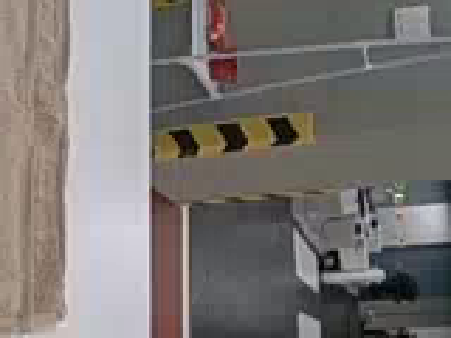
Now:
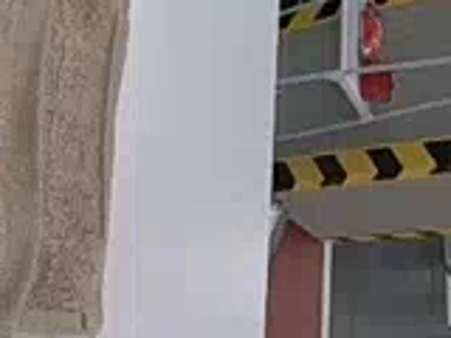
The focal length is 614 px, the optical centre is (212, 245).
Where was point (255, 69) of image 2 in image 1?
[134, 125]
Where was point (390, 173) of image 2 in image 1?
[237, 145]
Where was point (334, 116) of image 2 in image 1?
[186, 94]
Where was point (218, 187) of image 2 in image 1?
[116, 212]
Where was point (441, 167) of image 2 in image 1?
[280, 140]
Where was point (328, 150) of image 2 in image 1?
[182, 125]
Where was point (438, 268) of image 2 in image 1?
[286, 223]
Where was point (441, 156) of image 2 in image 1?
[280, 131]
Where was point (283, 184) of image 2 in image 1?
hidden
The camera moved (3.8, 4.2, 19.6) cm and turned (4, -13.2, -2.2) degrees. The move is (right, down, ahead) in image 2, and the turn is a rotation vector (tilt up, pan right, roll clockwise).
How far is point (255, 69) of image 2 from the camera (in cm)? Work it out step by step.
Same point in image 1: (134, 125)
Lens distortion: small
Corrected for the turn = (134, 125) rotated by (-4, 13.2, 2.2) degrees = (280, 169)
Shift in y = 169 - 69 = 100 px
Pixels from centre = 169 - 245 = -76 px
Depth = (focal length × move down - pixels from centre × move ahead) / shift = (614 × 4.2 - (-76) × 19.6) / 100 = (2578.8 - (-1489.6)) / 100 = 4068.4 / 100 = 40.7 cm
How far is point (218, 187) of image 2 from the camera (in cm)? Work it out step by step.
Same point in image 1: (116, 212)
Lens distortion: small
Corrected for the turn = (116, 212) rotated by (-4, 13.2, 2.2) degrees = (259, 254)
Shift in y = 254 - 187 = 67 px
Pixels from centre = 254 - 245 = 9 px
Depth = (focal length × move down - pixels from centre × move ahead) / shift = (614 × 4.2 - 9 × 19.6) / 67 = (2578.8 - 176.4) / 67 = 2402.4 / 67 = 35.9 cm
